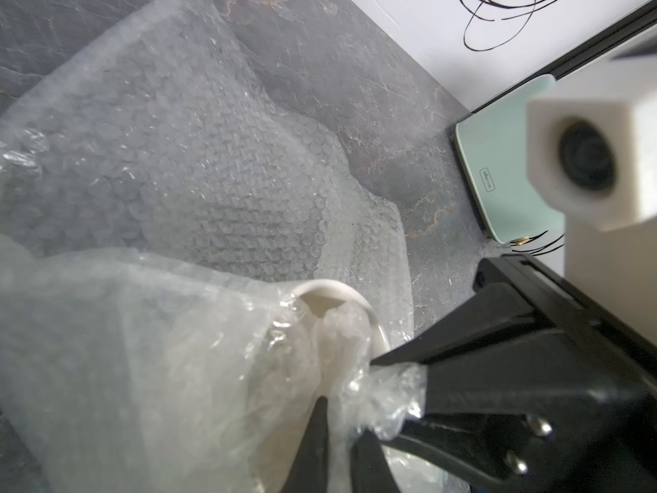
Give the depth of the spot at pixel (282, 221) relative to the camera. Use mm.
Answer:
~216 mm.
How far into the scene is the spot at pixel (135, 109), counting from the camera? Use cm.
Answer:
~16.5 cm.
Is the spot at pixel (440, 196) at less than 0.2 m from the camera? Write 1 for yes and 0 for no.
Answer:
0
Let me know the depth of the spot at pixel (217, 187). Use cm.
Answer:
~18.7 cm.
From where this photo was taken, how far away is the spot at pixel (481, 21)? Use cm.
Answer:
~46.4 cm.
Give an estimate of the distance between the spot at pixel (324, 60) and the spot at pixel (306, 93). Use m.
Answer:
~0.064 m.
